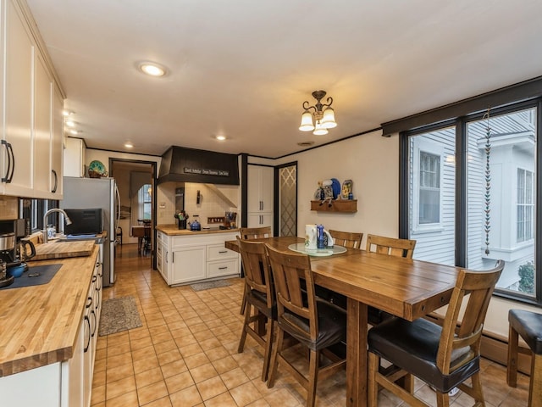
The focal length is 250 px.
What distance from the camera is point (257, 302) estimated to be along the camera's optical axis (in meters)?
2.16

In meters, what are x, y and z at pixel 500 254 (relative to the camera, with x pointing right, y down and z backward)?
(2.22, 0.50, -2.45)

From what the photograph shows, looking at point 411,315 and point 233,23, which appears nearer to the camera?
point 411,315

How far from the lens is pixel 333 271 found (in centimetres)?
166

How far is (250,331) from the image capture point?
2.24 m

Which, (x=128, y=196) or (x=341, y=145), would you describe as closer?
(x=341, y=145)

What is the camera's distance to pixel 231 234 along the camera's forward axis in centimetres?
457

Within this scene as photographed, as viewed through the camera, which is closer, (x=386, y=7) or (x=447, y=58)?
(x=386, y=7)

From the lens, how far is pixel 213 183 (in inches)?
181

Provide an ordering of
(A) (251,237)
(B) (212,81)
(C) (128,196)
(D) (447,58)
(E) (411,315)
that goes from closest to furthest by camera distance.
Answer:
1. (E) (411,315)
2. (D) (447,58)
3. (B) (212,81)
4. (A) (251,237)
5. (C) (128,196)

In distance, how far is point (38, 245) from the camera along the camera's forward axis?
99.5 inches

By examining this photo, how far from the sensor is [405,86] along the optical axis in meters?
2.18

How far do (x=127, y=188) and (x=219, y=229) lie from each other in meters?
5.28

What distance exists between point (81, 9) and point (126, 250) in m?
6.99

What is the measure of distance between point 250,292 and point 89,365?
1205mm

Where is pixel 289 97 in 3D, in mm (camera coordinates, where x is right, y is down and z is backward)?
(169, -989, -2355)

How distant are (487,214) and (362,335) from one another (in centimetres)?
196

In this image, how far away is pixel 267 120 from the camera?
3027mm

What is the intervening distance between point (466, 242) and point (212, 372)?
2.69 metres

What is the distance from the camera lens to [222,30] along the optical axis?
1483 mm

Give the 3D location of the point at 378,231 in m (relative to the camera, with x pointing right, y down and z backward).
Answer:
(1.39, 0.37, -3.28)

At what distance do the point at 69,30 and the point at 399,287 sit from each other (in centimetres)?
238

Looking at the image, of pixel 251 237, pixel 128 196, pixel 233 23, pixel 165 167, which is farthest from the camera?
pixel 128 196
